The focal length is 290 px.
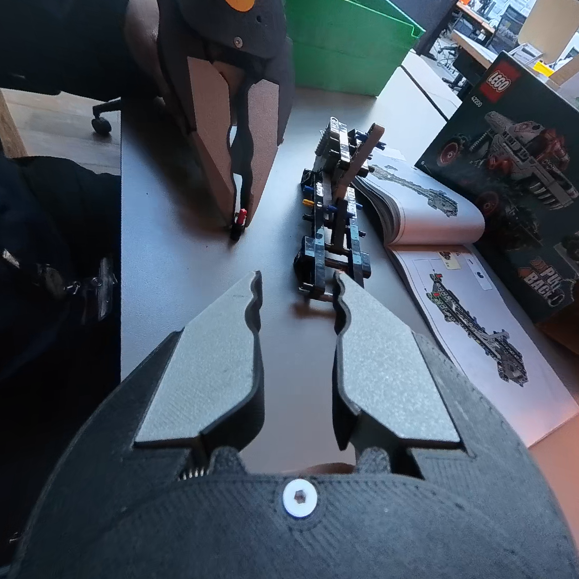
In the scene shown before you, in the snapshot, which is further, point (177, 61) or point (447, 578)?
point (177, 61)

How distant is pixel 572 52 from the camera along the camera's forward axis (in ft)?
10.286

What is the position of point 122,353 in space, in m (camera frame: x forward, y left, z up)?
(0.151, 0.087, -0.034)

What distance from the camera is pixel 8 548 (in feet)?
0.722

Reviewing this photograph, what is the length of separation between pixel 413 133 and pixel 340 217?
0.380 meters

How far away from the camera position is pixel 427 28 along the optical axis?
1.301m

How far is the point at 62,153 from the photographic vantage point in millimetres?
1192

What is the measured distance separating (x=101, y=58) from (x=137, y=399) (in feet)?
1.036

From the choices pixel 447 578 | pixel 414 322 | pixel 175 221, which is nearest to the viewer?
pixel 447 578

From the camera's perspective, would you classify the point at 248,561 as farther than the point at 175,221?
No

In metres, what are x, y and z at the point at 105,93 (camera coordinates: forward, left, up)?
(0.288, 0.174, 0.186)

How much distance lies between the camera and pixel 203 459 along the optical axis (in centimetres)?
6.3

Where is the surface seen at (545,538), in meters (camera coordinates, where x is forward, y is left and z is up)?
(0.045, -0.043, -0.042)

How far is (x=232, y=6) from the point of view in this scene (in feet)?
0.610

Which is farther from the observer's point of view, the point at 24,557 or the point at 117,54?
the point at 117,54

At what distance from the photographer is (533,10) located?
5.320 feet

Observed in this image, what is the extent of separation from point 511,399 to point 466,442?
0.226 metres

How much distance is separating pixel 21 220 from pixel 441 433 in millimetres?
331

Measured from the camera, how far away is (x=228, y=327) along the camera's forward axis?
0.315 ft

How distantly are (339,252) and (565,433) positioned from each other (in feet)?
0.793

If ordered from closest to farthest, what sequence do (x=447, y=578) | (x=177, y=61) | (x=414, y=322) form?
(x=447, y=578) → (x=177, y=61) → (x=414, y=322)

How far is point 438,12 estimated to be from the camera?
1270 millimetres

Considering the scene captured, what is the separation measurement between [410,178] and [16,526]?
0.492 m
